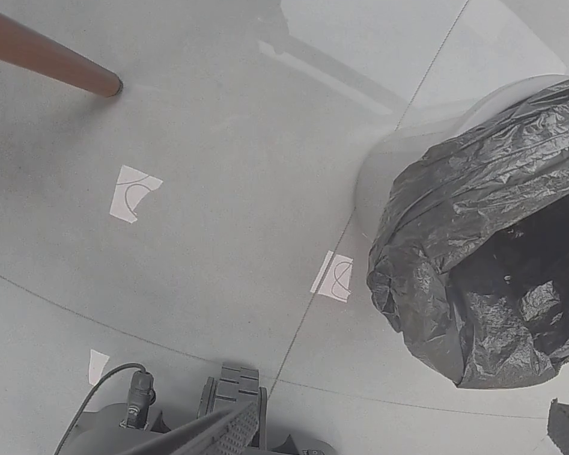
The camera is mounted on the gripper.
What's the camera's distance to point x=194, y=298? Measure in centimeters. 41.1
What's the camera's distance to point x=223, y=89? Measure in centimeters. 35.2
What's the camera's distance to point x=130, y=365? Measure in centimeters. 37.0
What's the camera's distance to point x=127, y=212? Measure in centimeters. 38.4
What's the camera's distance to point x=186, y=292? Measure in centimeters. 40.8
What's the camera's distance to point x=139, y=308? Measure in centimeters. 41.1
